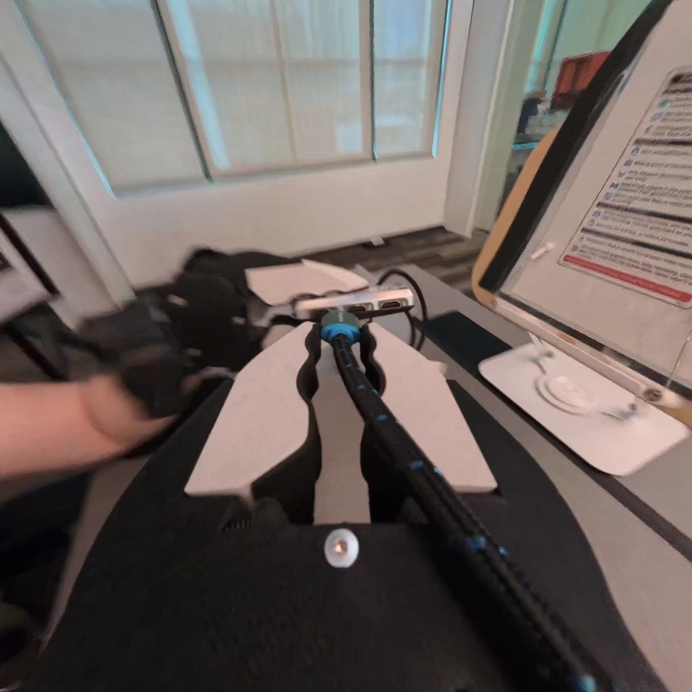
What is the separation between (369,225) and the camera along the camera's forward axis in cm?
312.5

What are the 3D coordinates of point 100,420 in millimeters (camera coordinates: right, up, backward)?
(-306, -93, -362)

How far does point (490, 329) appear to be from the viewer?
59.6cm

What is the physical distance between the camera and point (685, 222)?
10.24 inches

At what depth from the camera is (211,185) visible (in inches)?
93.14

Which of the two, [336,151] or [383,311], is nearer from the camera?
[383,311]

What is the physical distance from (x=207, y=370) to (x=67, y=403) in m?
0.166

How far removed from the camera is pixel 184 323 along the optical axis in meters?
0.210

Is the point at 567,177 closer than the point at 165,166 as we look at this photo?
Yes

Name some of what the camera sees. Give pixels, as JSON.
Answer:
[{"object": "braided hdmi cable", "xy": [374, 404]}]

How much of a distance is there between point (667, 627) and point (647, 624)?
15 mm

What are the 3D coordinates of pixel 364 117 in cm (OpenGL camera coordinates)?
(16.5, 207.9, -264.0)

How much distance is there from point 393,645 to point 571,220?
436 mm

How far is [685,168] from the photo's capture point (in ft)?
0.851

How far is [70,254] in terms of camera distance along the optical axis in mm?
2046

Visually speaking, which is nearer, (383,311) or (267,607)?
(267,607)

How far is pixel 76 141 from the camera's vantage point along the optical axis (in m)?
1.954

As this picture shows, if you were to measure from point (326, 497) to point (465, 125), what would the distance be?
3630 millimetres
